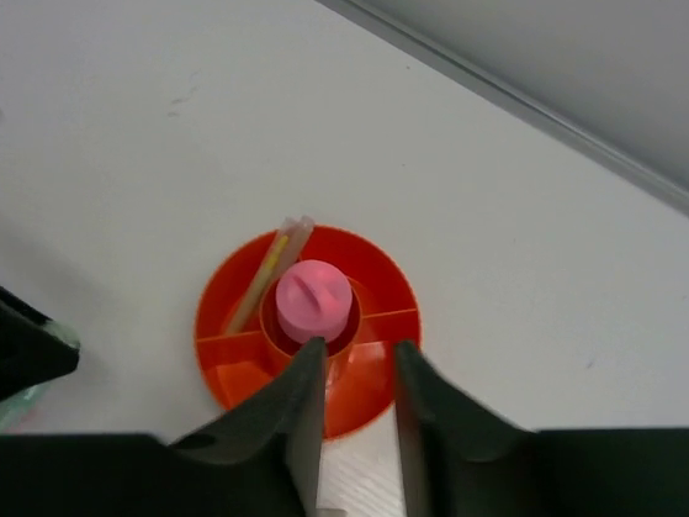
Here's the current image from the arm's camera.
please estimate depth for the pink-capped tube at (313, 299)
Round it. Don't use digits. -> Twenty-six centimetres.
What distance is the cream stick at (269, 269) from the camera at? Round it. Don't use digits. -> Thirty-four centimetres.
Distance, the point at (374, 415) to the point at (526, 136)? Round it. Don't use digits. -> Thirty-seven centimetres.
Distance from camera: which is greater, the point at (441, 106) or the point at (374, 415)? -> The point at (441, 106).
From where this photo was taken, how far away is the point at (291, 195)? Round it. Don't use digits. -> Forty-seven centimetres.
